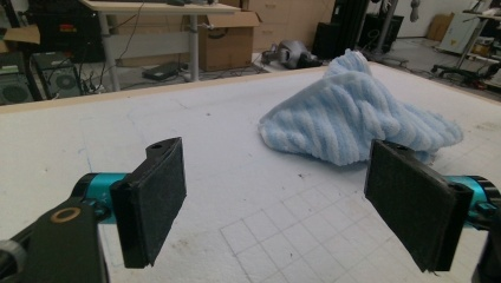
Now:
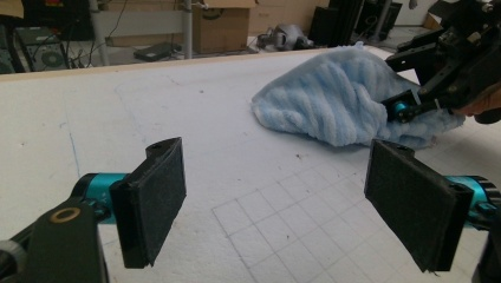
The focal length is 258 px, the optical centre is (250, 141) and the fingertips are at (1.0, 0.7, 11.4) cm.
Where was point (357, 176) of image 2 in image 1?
[358, 194]
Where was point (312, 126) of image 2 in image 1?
[315, 147]
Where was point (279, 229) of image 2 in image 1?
[283, 247]
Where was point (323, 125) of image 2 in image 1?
[325, 146]
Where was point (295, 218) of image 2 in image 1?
[298, 237]
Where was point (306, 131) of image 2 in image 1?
[309, 152]
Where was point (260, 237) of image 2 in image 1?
[265, 255]
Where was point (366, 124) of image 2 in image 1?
[368, 142]
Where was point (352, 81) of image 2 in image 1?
[356, 100]
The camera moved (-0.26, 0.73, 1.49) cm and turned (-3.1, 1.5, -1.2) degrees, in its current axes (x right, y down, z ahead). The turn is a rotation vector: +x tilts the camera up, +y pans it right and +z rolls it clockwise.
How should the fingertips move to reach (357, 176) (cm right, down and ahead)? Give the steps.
Match in image 1: (358, 194)
Lens distortion: small
Without the rotation = (358, 194) rotated by (3.1, -1.5, 1.2) degrees = (348, 181)
Disparity in x = 348 - 357 = -9 px, too small to triangulate
Depth ~ 22.8 cm
Right of the camera = (x - centre x) * depth / focal length = (357 - 250) * 22.8 / 258 = 9.5 cm
Down from the camera = (y - centre y) * depth / focal length = (176 - 141) * 22.8 / 258 = 3.1 cm
Offset = (right, down, depth) - fingertips = (9.5, 3.1, 22.8) - (1.0, 0.7, 11.4) = (8.5, 2.4, 11.4) cm
Between the fingers? no
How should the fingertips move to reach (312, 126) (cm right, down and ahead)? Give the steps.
Match in image 1: (315, 147)
Lens distortion: small
Without the rotation = (315, 147) rotated by (3.1, -1.5, 1.2) degrees = (308, 134)
Disparity in y = 134 - 126 = 8 px, too small to triangulate
Depth ~ 25.8 cm
Right of the camera = (x - centre x) * depth / focal length = (312 - 250) * 25.8 / 258 = 6.2 cm
Down from the camera = (y - centre y) * depth / focal length = (126 - 141) * 25.8 / 258 = -1.5 cm
Offset = (right, down, depth) - fingertips = (6.2, -1.5, 25.8) - (1.0, 0.7, 11.4) = (5.2, -2.2, 14.4) cm
Between the fingers? no
